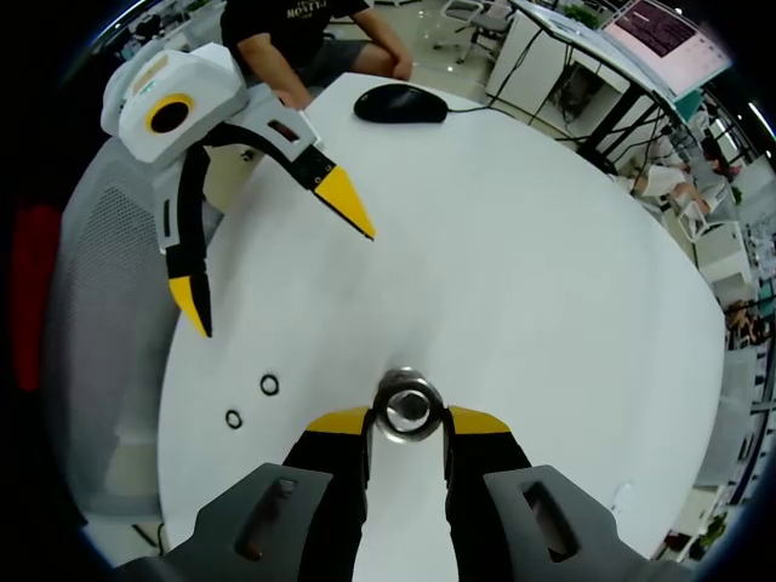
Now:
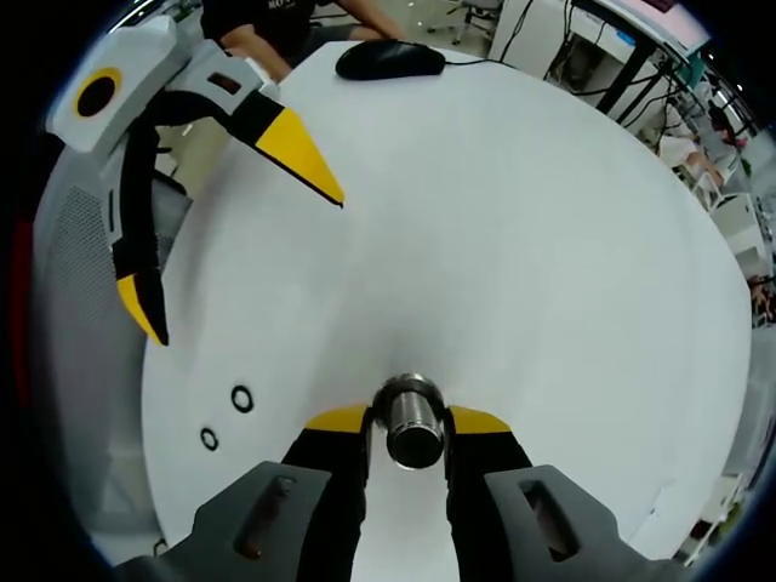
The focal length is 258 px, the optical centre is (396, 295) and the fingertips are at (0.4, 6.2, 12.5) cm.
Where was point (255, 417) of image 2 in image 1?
[279, 400]
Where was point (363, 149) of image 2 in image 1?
[377, 189]
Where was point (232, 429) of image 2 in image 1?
[257, 411]
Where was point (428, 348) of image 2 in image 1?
[426, 351]
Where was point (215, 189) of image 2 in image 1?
[247, 205]
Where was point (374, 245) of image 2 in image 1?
[385, 266]
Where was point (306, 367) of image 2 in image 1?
[325, 361]
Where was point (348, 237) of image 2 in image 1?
[365, 257]
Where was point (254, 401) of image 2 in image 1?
[280, 387]
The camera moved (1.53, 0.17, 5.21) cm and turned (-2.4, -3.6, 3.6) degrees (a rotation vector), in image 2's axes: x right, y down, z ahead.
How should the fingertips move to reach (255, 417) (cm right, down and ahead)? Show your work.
Match in image 1: (279, 400)
Lens distortion: too large to triangulate
Estimated depth: about 13.5 cm
Right of the camera: about -9.1 cm
Down from the camera: about 7.9 cm
Offset = (right, down, depth) - fingertips = (-9.1, 7.9, 13.5) - (0.4, 6.2, 12.5) = (-9.5, 1.7, 1.0) cm
Is that point where the fingertips would close? no
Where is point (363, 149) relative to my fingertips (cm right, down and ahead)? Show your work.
Match in image 1: (377, 189)
Lens distortion: too large to triangulate
Estimated depth: about 16.6 cm
Right of the camera: about -2.4 cm
Down from the camera: about -10.7 cm
Offset = (right, down, depth) - fingertips = (-2.4, -10.7, 16.6) - (0.4, 6.2, 12.5) = (-2.8, -16.9, 4.1) cm
Is that point where the fingertips would close? no
